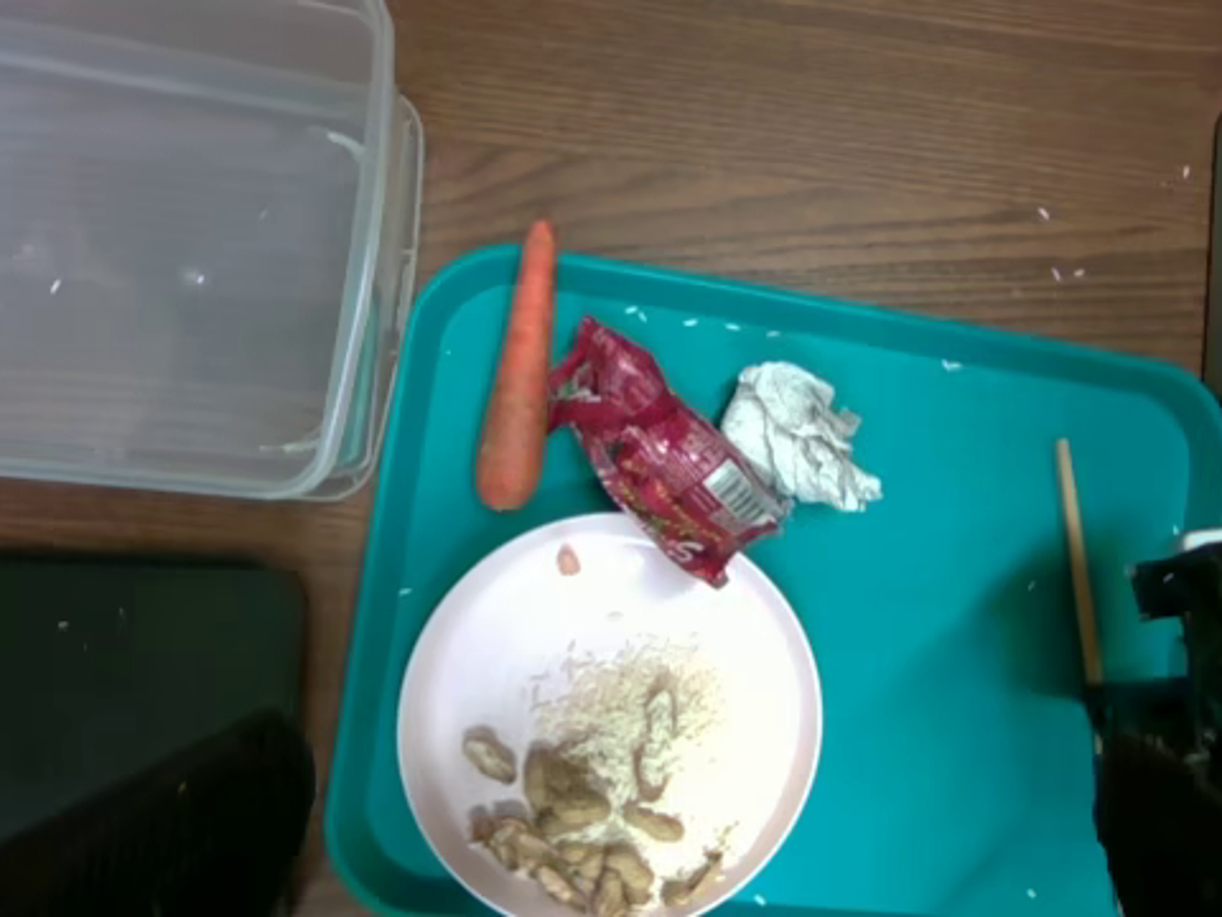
the red wrapper size along longest axis (m) = 0.115
